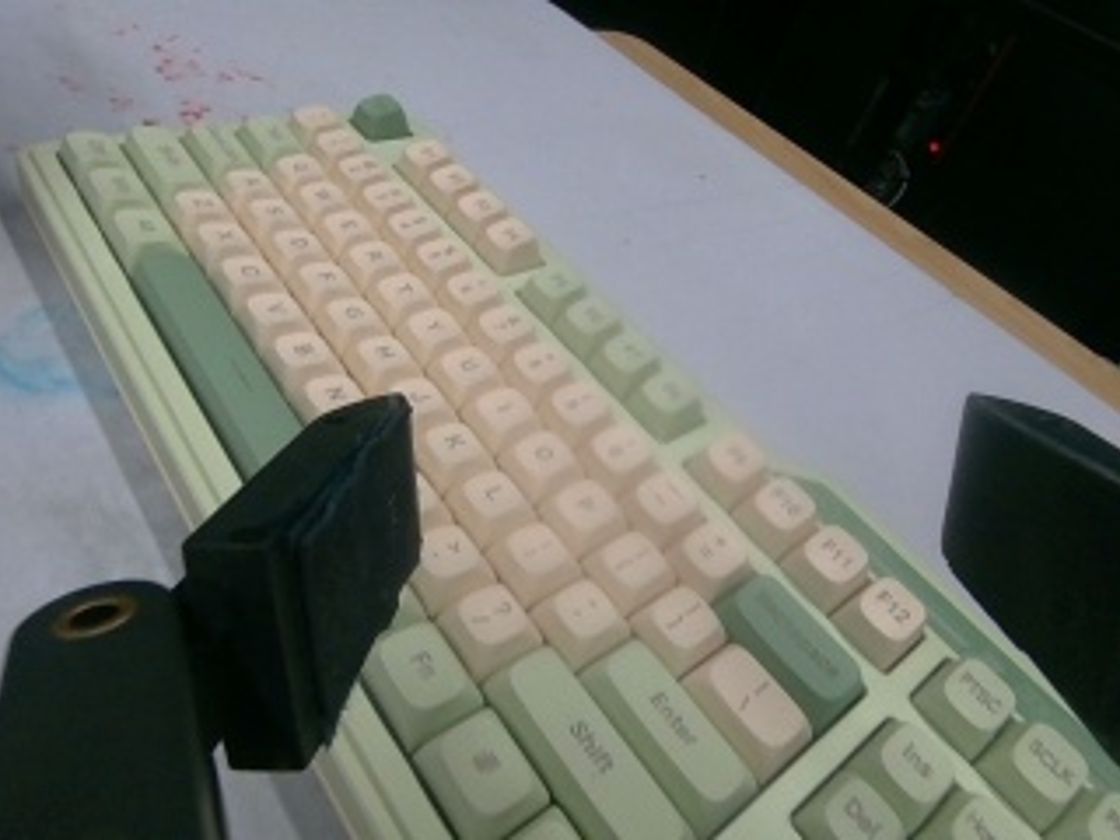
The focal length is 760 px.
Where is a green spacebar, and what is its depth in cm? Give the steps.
Position in the image: (253, 421)
Edges: (184, 372), (240, 336)
Apparent span = √((240 − 184)² + (372 − 336)²) = 67 px
True span ≈ 1.7 cm
Distance from the camera = focal length × true span ÷ apparent span = 760 × 1.7 ÷ 67 = 19.3 cm
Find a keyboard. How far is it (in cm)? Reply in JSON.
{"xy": [677, 659], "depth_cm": 17.2}
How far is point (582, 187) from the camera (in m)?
0.39
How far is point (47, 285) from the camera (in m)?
0.24
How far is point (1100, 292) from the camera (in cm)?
151.5
